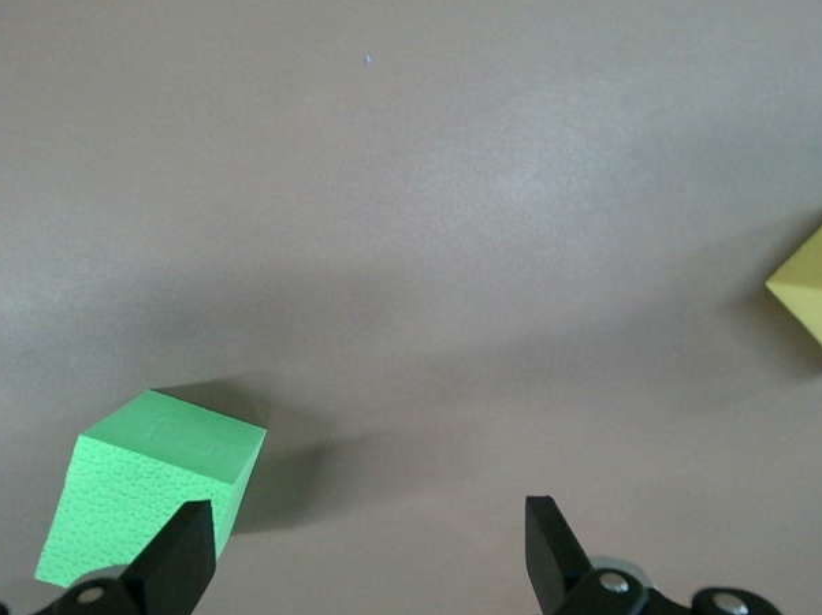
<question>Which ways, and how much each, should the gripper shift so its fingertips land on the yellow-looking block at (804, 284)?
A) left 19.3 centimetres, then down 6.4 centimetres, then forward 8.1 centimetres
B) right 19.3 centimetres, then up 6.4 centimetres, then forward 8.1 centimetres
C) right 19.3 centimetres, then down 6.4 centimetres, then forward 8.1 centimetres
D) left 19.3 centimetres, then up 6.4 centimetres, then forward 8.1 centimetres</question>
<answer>B)</answer>
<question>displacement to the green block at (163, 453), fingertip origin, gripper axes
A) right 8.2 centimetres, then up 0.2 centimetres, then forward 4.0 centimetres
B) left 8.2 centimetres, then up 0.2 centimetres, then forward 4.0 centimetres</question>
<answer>B)</answer>
